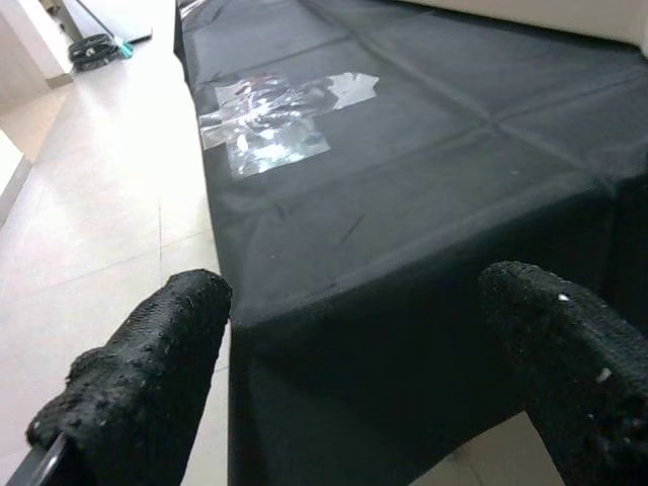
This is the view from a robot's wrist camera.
In this image, the depth of point 229,241 is roughly 19.8 centimeters.
The distance between the lens and point 605,205 is 16.7 centimeters.
Measured from the camera, point 393,92 is 27.6 centimeters away.
The distance between the lens and point 610,353 is 6.0 centimeters.
Point 191,21 appears at a camera distance of 55.8 centimeters.
Subtracting the depth of point 330,188 from that of point 353,122 gives 4.7 centimeters.
